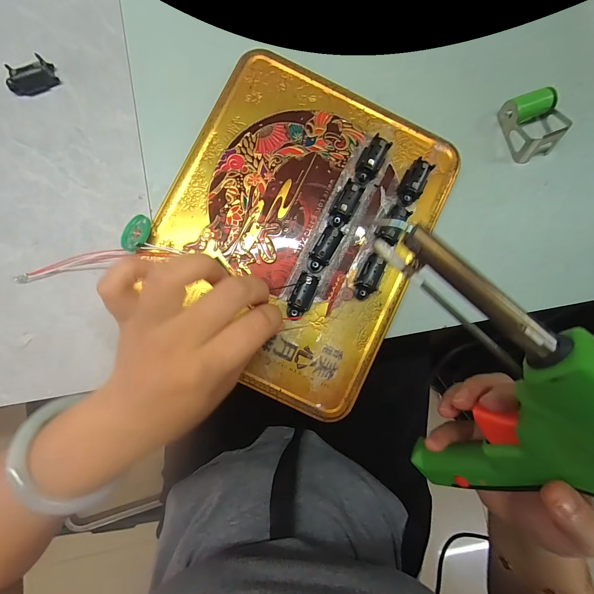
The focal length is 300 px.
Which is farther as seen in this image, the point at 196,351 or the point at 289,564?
the point at 289,564

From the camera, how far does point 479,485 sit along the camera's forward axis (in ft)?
0.627

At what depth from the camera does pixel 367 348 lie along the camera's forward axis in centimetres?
22.3

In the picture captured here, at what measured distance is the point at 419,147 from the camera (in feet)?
0.765

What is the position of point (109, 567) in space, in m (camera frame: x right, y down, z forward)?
(-0.411, 0.590, 0.648)

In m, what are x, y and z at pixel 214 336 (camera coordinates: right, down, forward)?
(-0.039, 0.019, 0.141)

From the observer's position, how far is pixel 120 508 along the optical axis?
2.374 ft

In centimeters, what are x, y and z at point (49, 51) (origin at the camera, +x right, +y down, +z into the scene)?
(-19.4, -19.3, 23.3)

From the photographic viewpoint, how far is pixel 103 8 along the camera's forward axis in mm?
236

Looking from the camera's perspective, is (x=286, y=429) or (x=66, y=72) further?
(x=286, y=429)

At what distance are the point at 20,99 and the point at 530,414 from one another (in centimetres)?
39.9

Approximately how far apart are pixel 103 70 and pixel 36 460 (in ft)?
0.915

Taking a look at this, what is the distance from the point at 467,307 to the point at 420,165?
0.130m

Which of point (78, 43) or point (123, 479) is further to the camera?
point (123, 479)

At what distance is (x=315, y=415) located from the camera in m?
0.219

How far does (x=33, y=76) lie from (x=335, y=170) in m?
0.238

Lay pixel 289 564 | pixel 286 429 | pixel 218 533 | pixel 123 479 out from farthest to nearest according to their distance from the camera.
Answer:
pixel 123 479, pixel 286 429, pixel 218 533, pixel 289 564

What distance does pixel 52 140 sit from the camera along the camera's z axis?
23.2 centimetres

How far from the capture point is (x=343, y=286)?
0.223 meters

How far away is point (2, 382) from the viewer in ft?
0.717

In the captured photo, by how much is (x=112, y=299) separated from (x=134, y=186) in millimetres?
133

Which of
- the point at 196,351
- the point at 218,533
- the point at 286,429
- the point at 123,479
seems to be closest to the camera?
the point at 196,351

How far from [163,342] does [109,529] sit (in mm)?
841
